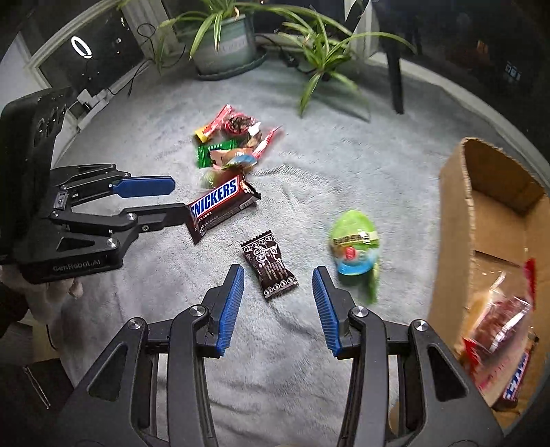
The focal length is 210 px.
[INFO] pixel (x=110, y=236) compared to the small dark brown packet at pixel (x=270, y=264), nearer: pixel (x=110, y=236)
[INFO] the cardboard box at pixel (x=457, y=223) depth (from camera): 0.115 m
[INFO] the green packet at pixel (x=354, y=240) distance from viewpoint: 0.149 m
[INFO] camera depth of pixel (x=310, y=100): 0.255 m
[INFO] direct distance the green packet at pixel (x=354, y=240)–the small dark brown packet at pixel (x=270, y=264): 0.067 m
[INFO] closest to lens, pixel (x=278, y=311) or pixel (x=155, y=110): pixel (x=278, y=311)
